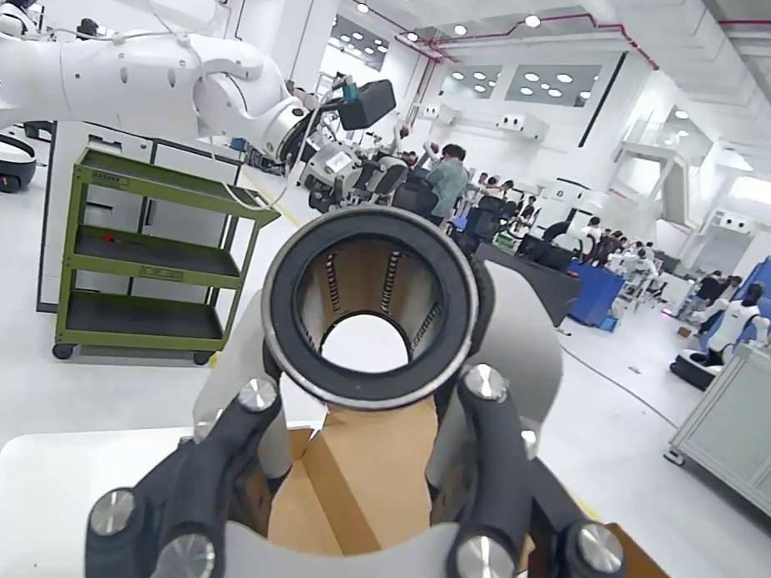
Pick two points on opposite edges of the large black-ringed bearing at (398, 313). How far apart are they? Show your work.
True size ≈ 5.0 cm
Endpoints: (264, 287), (474, 328)
Apparent size = √((474 − 264)² + (328 − 287)²) = 214 px
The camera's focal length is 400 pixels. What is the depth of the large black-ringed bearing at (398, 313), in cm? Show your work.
Distance = focal length × true size ÷ apparent size = 400 × 5.0 ÷ 214 = 9.3 cm
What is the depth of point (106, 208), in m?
1.615
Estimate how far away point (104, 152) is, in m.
1.507
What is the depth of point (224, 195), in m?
1.588
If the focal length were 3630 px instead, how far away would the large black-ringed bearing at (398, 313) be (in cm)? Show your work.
Distance = focal length × true size ÷ apparent size = 3630 × 5.0 ÷ 214 = 84.8 cm
